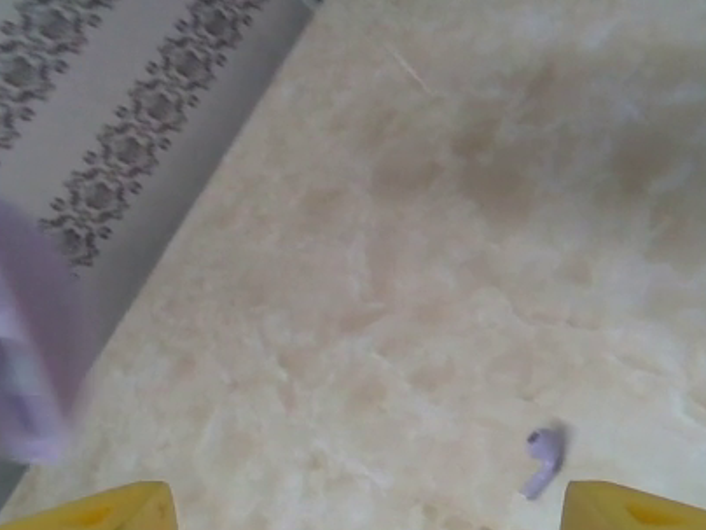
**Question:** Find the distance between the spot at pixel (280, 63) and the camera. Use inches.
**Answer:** Somewhere near 33.4 inches.

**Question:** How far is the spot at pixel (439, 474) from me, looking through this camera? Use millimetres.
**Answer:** I'd estimate 357 millimetres.

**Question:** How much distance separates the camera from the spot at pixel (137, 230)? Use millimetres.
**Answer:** 778 millimetres from the camera.

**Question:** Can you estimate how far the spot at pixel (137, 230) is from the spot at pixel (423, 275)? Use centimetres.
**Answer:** Best guess: 44.5 centimetres.

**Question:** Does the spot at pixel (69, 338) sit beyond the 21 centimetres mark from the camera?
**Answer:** Nope.

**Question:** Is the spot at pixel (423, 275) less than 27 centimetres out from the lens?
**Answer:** Nope.

